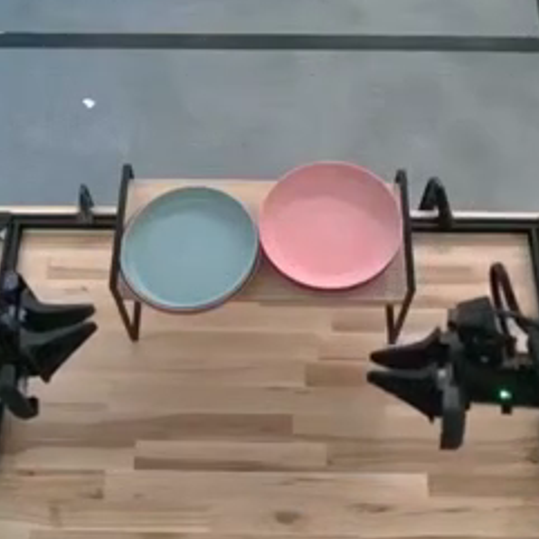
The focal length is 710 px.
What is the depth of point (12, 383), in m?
0.679
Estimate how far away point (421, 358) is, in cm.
75.8
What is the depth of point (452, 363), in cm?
74.0
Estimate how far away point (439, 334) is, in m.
0.745
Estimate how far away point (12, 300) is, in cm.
79.6
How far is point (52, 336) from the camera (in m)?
0.738
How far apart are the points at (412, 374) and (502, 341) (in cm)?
9.8
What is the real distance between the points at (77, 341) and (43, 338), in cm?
3.4
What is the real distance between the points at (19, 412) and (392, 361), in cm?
38.7
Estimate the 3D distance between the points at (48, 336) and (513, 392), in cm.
47.2
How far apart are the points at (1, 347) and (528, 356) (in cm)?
53.2
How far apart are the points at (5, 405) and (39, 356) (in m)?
0.072
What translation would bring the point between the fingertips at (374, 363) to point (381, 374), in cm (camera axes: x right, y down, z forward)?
0.3, 1.1, -2.1
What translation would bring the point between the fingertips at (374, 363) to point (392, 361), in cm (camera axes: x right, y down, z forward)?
2.1, -0.2, 1.1
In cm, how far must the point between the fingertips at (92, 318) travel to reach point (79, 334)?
2.5
